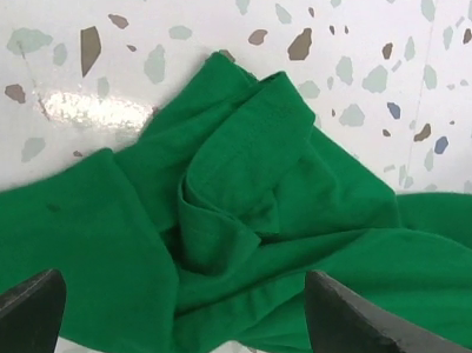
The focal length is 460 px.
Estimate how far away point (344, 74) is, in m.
0.316
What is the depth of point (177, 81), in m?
0.270
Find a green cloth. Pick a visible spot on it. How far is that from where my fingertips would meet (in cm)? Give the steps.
Where the fingertips would meet: pixel (182, 278), depth ≈ 14.8 cm
Green cloth: pixel (183, 237), depth ≈ 26.2 cm
Ahead = object depth - fingertip depth = 26.2 - 14.8 = 11.4 cm
Right of the fingertips ≈ -0.6 cm
Down from the fingertips ≈ -0.5 cm
Distance = √(ahead² + right² + down²) = √(11.4² + (-0.6)² + (-0.5)²) = 11.4 cm
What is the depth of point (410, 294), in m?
0.279
